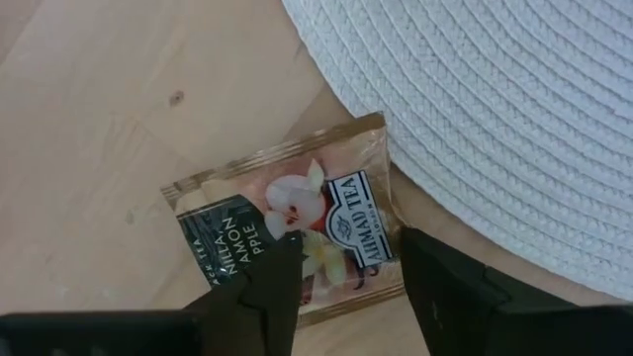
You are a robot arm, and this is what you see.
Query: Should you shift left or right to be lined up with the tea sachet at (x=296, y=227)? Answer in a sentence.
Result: Aligning the TCP with the tea sachet at (x=296, y=227) requires a shift to the left.
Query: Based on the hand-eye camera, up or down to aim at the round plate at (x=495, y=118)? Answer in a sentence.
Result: For the fingers to point right at the round plate at (x=495, y=118), the wrist-cam view says move up.
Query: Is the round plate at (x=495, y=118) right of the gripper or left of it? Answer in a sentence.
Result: The side of the gripper that the round plate at (x=495, y=118) is on is the right.
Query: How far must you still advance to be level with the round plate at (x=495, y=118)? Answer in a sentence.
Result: Moving straight along its axis, the tool tip reaches the level of the round plate at (x=495, y=118) after 10 mm.
